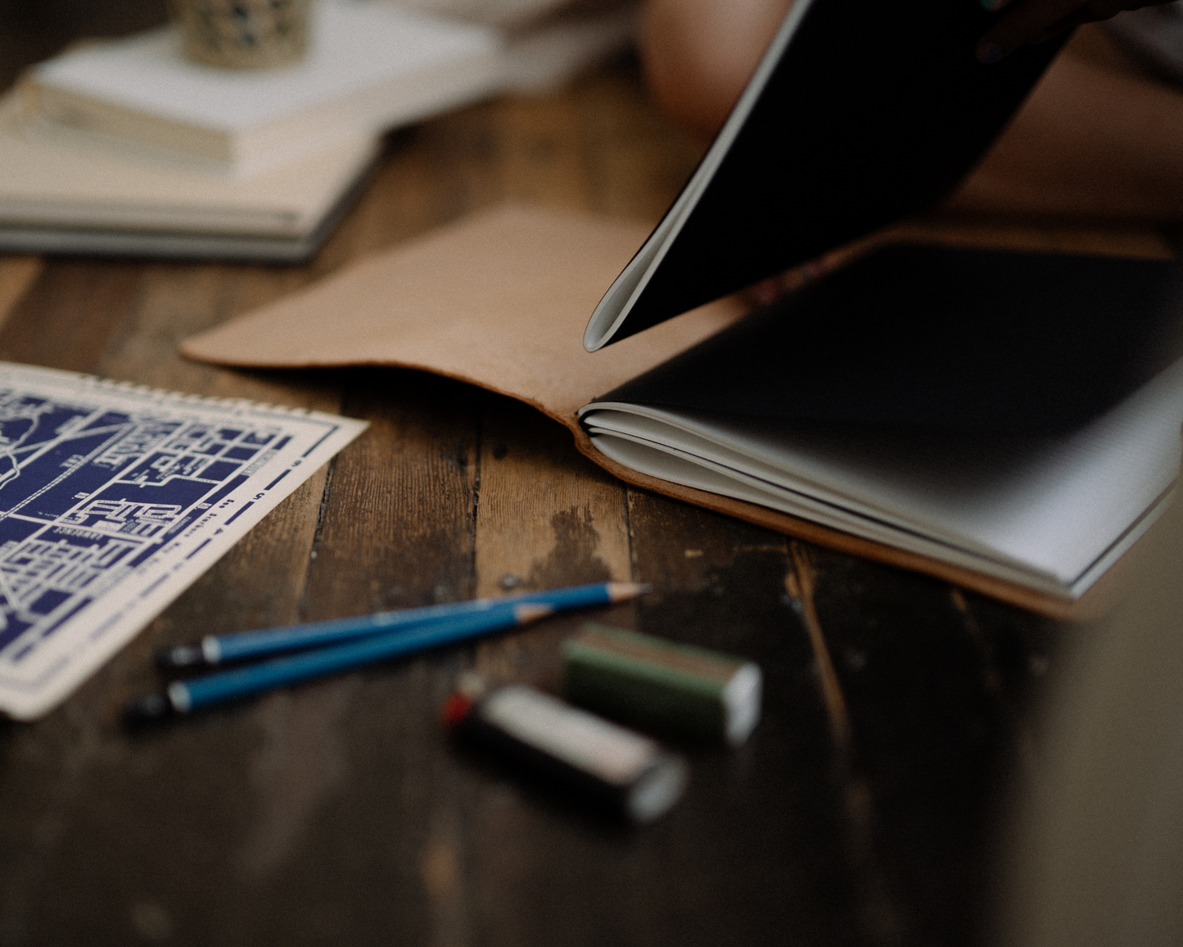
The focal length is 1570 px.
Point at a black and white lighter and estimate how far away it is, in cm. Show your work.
Position in the image: (571, 747)
Edge pixels: (449, 697), (679, 795)
Size in pixels = sqrt((679 - 449)^2 + (795 - 697)^2) = 250 px
Physical size ≈ 7.0 cm
Depth = focal length * physical size / size in pixels = 1570 * 7.0 / 250 = 44.0 cm
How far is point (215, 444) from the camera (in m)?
0.616
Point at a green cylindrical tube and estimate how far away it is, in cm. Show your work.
Position in the image: (662, 684)
Edge pixels: (563, 659), (757, 708)
Size in pixels = sqrt((757 - 563)^2 + (708 - 659)^2) = 200 px
Physical size ≈ 5.9 cm
Depth = focal length * physical size / size in pixels = 1570 * 5.9 / 200 = 46.3 cm
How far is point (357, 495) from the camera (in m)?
0.590
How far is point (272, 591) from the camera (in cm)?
52.9
